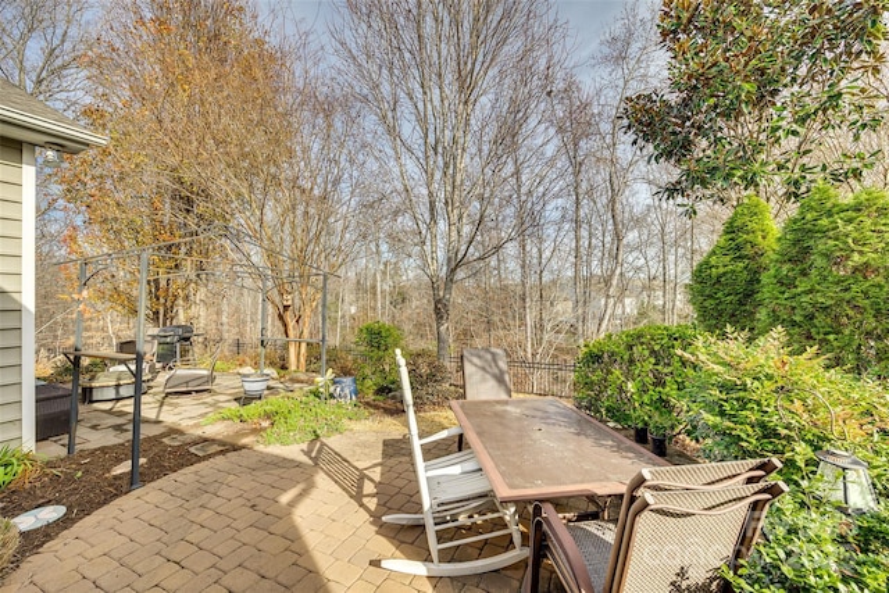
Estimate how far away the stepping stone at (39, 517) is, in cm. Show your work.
Edge pixels: (15, 525), (66, 508)
True size ≈ 39.4 cm
Apparent size = √((66 - 15)² + (525 - 508)²) = 54 px
Focal length ≈ 370 px
Distance from the camera = focal length · true size / apparent size = 370 · 39.4 / 54 = 270.0 cm
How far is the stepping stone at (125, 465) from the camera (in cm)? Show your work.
Edge pixels: (110, 475), (145, 458)
True size ≈ 37.6 cm
Apparent size = √((145 - 110)² + (475 - 458)²) = 39 px
Distance from the camera = focal length · true size / apparent size = 370 · 37.6 / 39 = 356.7 cm
